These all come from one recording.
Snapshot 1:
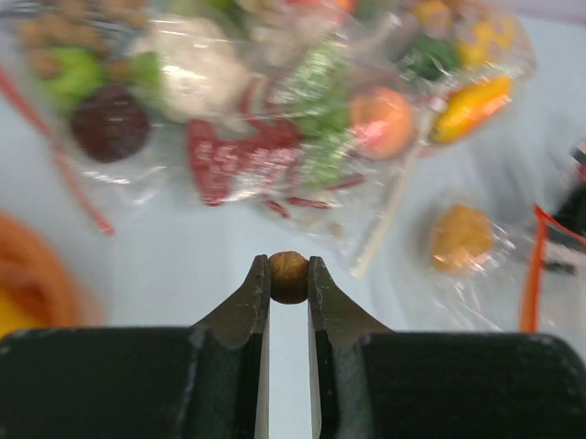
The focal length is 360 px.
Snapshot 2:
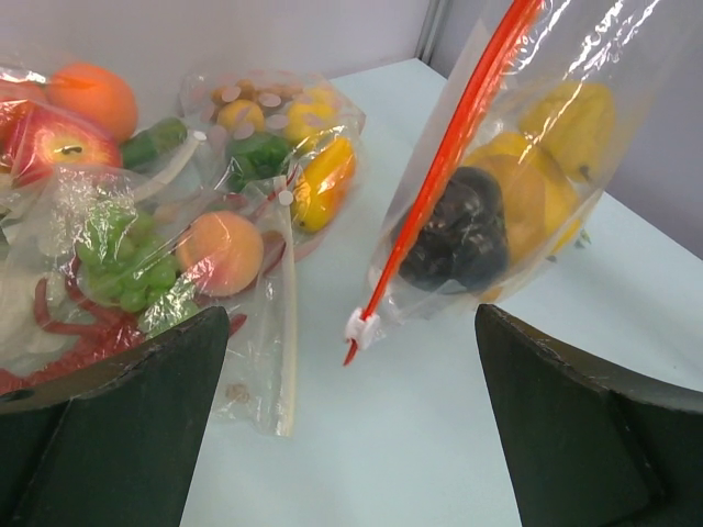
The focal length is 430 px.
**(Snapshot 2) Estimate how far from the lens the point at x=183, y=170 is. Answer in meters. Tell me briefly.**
The scene depth at the point at x=183, y=170 is 0.438 m.

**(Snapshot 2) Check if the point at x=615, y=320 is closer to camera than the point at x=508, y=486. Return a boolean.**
false

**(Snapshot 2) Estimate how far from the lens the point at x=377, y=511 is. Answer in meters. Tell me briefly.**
The point at x=377, y=511 sits 0.340 m from the camera.

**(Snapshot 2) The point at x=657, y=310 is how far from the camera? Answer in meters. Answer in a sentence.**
The point at x=657, y=310 appears at a camera distance of 0.541 m.

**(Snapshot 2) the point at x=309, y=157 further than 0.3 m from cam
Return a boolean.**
true

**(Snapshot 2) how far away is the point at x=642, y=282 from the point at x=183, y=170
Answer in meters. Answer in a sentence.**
Going straight from the point at x=183, y=170 to the point at x=642, y=282 covers 0.585 m.

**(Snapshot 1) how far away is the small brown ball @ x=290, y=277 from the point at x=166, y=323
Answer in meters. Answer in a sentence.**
Taking depth into account, the point at x=166, y=323 and the small brown ball @ x=290, y=277 are 0.238 m apart.

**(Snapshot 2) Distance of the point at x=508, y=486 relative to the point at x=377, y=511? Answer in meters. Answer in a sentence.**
The segment joining the point at x=377, y=511 and the point at x=508, y=486 has a length of 0.121 m.

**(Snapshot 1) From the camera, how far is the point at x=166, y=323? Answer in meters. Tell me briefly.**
The depth of the point at x=166, y=323 is 0.323 m.

